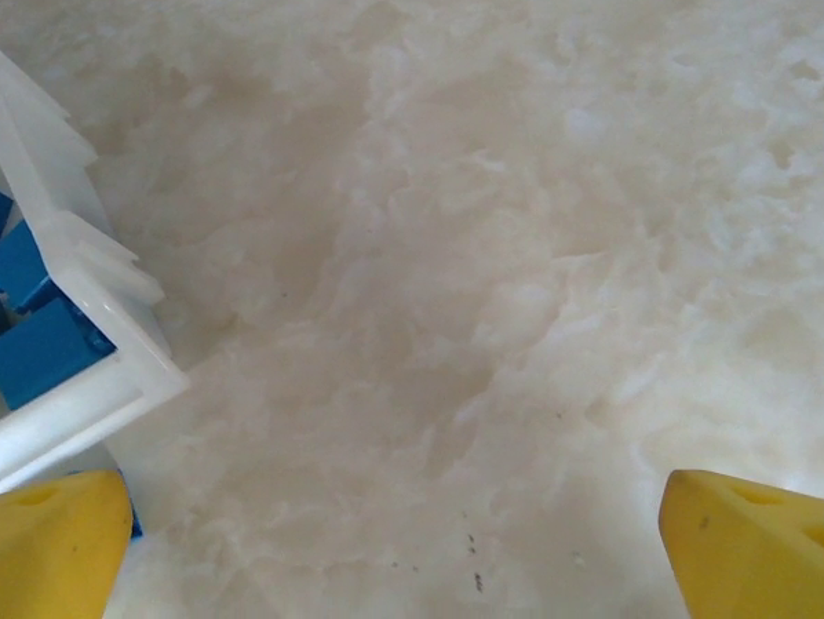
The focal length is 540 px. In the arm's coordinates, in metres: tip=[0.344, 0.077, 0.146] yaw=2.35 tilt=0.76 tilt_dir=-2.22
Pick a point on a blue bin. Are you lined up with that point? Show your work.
Blue bin: pixel (76, 357)
Going straight down, the gripper lands at: (438, 478)
Error right in the picture: about -0.145 m
Error up in the picture: about 0.048 m
Picture right, in the arm's axes = (cos(yaw), sin(yaw)) = (cos(2.35), sin(2.35)) = (-0.703, 0.711)
Picture up, in the arm's axes = (-sin(yaw), cos(yaw)) = (-0.711, -0.703)
Move = error right * picture right + error up * picture up = -0.145 * (-0.703, 0.711) + 0.048 * (-0.711, -0.703) = (0.068, -0.137) m
Target = tip + move = (0.344, 0.077) + (0.068, -0.137) = (0.412, -0.060) m
Length of the move = sqrt(0.068^2 + (-0.137)^2) = 0.153 m
Lined up (within 0.02 m)? 0.153 >= 0.02, so no
